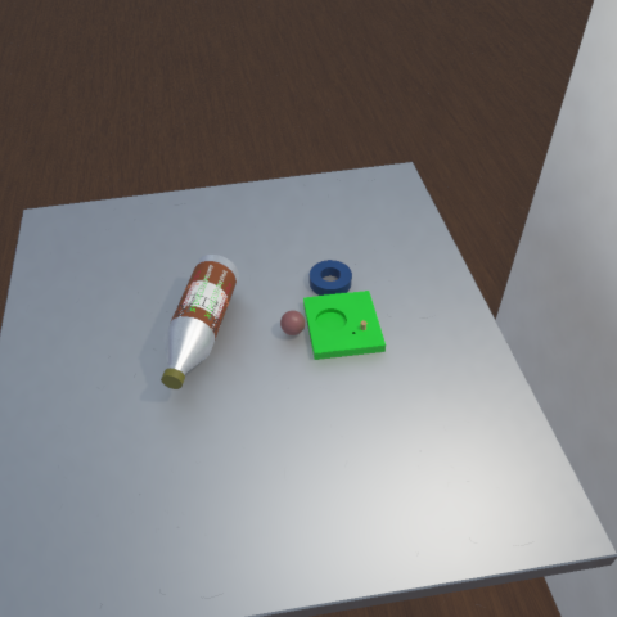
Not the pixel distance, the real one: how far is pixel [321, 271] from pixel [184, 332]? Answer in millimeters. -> 262 mm.
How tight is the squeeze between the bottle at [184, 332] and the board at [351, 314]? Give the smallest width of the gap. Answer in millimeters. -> 106 mm.
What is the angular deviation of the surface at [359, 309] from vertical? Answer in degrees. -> 90 degrees.
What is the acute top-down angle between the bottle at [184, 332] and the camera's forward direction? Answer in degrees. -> 11 degrees.
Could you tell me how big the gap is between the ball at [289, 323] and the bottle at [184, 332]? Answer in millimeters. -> 82 mm.
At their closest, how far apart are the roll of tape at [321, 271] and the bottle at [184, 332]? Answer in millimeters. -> 111 mm.
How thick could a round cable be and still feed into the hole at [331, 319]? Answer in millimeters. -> 46 mm.
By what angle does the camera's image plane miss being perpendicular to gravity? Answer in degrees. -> 43 degrees.
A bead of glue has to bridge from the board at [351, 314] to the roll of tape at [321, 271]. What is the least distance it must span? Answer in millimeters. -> 7 mm.
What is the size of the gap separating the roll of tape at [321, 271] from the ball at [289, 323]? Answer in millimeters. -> 66 mm.
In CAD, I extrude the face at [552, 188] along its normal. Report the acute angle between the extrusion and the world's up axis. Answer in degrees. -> 90 degrees.
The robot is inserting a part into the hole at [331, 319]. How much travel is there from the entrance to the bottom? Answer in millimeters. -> 8 mm.
